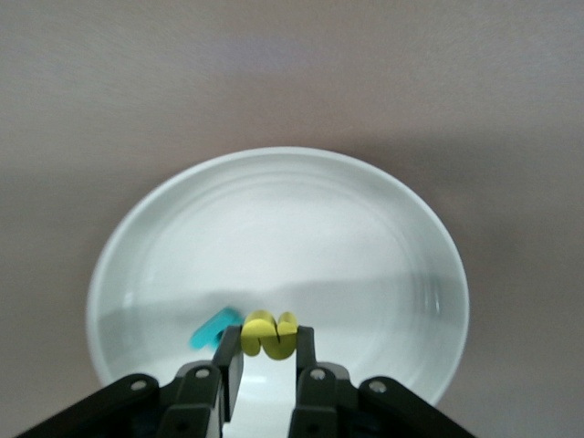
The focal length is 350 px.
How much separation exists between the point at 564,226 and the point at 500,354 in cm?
8.8

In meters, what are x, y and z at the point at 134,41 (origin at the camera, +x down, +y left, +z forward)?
(-0.084, 0.075, 0.165)

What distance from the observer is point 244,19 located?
164mm

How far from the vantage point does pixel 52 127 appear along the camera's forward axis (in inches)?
6.85

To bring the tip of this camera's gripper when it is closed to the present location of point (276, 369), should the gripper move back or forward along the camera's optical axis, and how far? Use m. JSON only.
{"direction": "forward", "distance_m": 0.052}

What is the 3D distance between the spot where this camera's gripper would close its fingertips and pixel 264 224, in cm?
6.3

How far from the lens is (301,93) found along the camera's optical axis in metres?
0.174

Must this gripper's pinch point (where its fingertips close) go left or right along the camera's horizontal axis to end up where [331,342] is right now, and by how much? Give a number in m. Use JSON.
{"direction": "right", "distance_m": 0.033}

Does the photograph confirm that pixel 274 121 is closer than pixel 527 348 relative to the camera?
Yes

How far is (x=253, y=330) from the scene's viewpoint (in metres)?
0.152

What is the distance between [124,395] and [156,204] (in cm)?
8.6

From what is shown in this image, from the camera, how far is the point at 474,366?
0.225 m

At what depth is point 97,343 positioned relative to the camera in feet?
0.599

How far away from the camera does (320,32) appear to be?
167 mm

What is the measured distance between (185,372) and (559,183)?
211mm

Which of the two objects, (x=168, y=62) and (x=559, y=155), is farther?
(x=559, y=155)

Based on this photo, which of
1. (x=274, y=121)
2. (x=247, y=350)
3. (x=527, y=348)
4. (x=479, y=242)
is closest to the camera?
(x=247, y=350)

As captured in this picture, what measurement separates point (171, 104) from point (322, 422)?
153 millimetres

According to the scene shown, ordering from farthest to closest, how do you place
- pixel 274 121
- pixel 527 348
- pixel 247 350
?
1. pixel 527 348
2. pixel 274 121
3. pixel 247 350

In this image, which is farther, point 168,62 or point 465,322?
point 465,322

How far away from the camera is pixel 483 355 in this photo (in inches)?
8.78

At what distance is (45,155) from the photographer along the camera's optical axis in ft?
0.583

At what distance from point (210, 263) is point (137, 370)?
0.076m

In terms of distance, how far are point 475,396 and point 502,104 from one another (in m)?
0.184

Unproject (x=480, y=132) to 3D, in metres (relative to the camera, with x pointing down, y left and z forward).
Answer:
(-0.046, -0.097, 0.183)

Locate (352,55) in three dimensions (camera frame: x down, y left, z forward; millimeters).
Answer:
(-80, -28, 170)

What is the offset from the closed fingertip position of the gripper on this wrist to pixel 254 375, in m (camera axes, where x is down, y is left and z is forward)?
(0.035, 0.014, 0.052)
